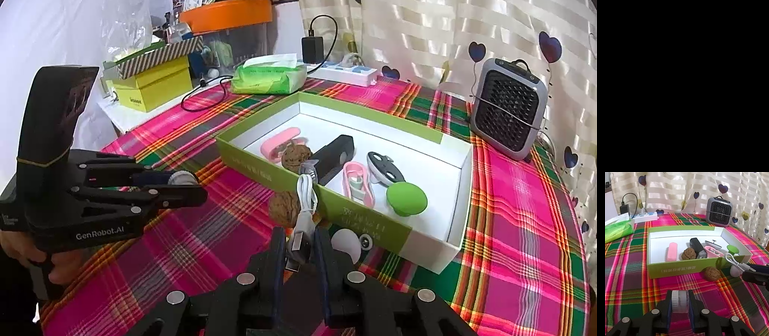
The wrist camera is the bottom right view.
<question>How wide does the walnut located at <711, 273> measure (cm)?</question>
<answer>3.0cm</answer>
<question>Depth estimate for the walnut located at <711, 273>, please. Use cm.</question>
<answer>15.8cm</answer>
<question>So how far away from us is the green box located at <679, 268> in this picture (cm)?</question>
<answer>16.3cm</answer>
